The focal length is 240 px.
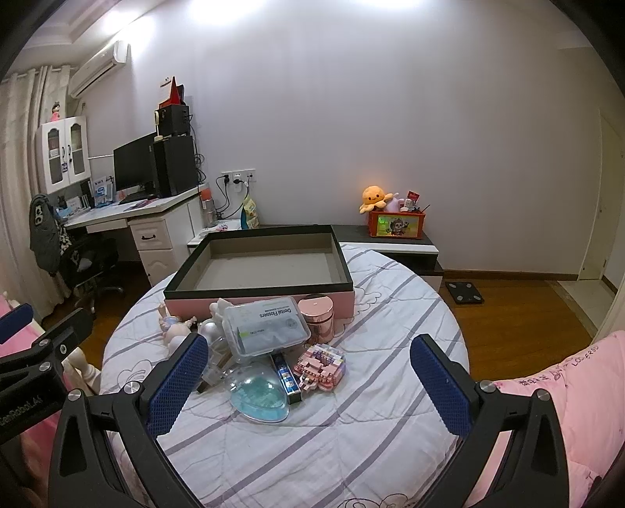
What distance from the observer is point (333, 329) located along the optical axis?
322mm

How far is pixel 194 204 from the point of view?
4.593 feet

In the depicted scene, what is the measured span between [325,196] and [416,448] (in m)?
1.490

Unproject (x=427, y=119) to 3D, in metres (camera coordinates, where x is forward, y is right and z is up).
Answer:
(1.173, 0.759, 0.941)

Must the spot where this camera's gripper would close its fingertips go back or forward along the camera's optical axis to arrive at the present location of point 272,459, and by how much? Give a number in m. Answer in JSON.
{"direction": "forward", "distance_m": 0.037}

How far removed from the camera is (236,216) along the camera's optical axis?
1.621m

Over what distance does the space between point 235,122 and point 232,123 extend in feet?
0.088

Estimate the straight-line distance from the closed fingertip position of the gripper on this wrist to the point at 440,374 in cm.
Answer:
7.3

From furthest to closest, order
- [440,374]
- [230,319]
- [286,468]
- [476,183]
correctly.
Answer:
[476,183] > [230,319] > [286,468] > [440,374]

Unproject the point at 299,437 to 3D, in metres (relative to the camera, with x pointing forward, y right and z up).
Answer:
(0.188, -0.008, -0.161)

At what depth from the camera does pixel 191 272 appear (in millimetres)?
413

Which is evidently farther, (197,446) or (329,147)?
(329,147)

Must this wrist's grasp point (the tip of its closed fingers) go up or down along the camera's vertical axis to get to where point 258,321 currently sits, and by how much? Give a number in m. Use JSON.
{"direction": "down", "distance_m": 0.022}

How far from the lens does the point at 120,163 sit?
132.6 cm

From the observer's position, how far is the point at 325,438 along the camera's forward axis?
0.612 ft

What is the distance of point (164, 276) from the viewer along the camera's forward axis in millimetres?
1309

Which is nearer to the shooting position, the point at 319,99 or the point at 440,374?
the point at 440,374

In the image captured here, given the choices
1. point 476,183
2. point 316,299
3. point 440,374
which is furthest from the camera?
point 476,183

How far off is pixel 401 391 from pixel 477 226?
174.3 centimetres

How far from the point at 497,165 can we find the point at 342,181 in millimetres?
1177

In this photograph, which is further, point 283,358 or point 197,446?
point 283,358

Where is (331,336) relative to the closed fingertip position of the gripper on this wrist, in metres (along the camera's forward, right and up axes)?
(0.176, 0.030, -0.052)

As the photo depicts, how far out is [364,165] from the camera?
1.383 meters

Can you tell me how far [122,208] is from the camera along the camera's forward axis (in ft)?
4.044

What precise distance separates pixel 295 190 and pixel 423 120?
969 mm

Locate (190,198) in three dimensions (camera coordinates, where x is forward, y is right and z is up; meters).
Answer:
(1.371, -0.745, 0.444)
